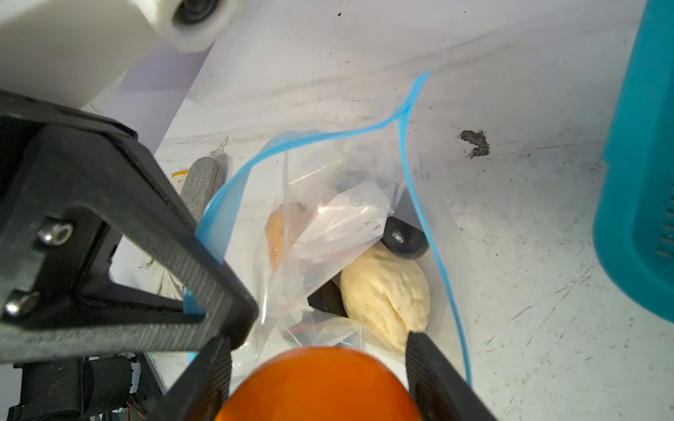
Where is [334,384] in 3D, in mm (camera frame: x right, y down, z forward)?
(-1, 39, 75)

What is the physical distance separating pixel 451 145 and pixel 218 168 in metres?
0.324

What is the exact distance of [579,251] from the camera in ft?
0.795

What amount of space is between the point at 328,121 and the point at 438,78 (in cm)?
13.8

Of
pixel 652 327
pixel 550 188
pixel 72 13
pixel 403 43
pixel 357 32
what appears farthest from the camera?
pixel 357 32

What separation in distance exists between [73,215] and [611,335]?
0.314 meters

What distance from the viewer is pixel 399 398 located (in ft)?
0.263

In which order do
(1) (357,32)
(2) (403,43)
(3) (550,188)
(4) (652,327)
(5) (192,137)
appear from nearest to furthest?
(4) (652,327) < (3) (550,188) < (2) (403,43) < (1) (357,32) < (5) (192,137)

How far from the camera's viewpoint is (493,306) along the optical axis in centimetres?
26.0

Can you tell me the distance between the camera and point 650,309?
0.474ft

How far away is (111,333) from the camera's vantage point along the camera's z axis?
8.9 centimetres

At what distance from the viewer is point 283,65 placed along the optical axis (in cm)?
43.9

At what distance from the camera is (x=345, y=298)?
26.4 centimetres

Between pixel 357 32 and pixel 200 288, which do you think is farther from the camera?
pixel 357 32

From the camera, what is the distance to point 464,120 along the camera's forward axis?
29.9 centimetres

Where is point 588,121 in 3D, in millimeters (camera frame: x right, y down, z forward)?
(208, -70, 254)

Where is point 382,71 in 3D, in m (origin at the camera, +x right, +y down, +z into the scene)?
(0.055, -0.162, 0.354)

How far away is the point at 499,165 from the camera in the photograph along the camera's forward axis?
278 millimetres

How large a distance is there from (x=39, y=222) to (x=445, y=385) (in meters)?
0.112

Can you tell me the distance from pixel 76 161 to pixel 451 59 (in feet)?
1.127

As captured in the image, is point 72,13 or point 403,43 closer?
point 72,13

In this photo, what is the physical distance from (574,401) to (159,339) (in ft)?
0.891

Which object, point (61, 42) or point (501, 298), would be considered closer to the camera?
point (61, 42)
